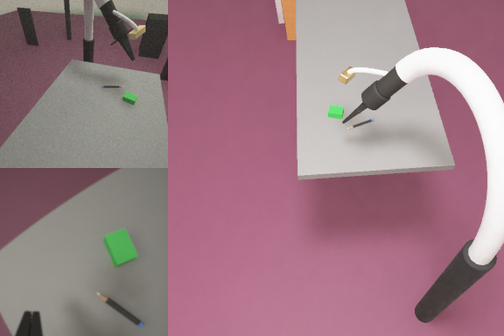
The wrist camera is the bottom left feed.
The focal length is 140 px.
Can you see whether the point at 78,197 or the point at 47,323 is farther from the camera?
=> the point at 78,197
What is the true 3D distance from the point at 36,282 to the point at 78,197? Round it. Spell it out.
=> nineteen centimetres
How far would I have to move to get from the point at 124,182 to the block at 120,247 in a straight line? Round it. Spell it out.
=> sixteen centimetres
